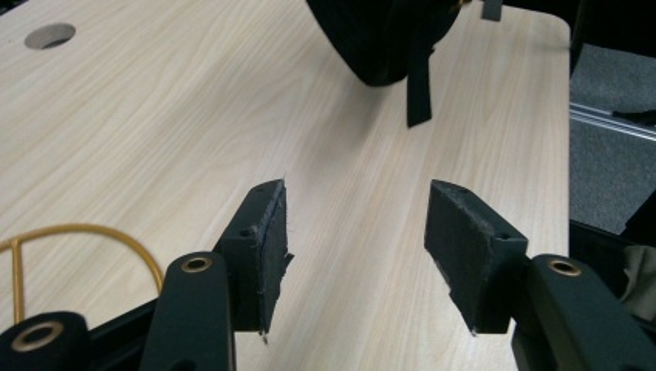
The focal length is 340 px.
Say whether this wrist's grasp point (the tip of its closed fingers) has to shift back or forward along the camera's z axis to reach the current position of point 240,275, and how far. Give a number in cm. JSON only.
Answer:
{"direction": "back", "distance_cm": 3.8}

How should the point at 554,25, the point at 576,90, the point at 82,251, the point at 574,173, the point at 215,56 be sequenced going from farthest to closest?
the point at 576,90
the point at 574,173
the point at 554,25
the point at 215,56
the point at 82,251

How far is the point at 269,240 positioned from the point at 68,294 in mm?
194

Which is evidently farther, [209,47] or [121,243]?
[209,47]

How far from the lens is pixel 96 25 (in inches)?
14.44

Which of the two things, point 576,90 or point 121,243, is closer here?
point 121,243

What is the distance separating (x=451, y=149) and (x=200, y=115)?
0.695 ft

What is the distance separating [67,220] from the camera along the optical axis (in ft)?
0.753

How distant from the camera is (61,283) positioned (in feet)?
0.674

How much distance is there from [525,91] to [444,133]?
0.102 meters

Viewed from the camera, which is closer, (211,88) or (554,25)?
(211,88)

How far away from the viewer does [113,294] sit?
202mm

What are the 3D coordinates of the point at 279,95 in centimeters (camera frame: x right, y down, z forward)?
(-4.3, -8.1, 30.3)

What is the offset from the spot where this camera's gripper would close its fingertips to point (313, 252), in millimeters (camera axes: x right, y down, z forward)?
(-19, 37, 106)

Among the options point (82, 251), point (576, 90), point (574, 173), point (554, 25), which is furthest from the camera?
point (576, 90)

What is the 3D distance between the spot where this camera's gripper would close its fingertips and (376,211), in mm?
126

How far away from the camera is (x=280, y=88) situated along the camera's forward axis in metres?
0.307

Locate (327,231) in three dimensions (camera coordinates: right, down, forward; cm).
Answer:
(0.1, 3.1, 22.7)

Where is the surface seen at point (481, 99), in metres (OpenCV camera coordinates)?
(0.141, -0.077, 0.302)

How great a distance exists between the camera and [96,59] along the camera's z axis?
330 millimetres

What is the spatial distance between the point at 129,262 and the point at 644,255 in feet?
1.480

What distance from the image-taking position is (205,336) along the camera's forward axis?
2.05 inches

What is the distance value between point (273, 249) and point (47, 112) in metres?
0.317

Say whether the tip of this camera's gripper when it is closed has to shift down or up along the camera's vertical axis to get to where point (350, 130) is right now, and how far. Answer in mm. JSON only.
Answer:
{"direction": "up", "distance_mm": 52}

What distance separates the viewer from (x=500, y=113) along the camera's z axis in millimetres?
292

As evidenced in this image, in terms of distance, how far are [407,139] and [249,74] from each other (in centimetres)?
16.1

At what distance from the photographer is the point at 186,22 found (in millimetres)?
369
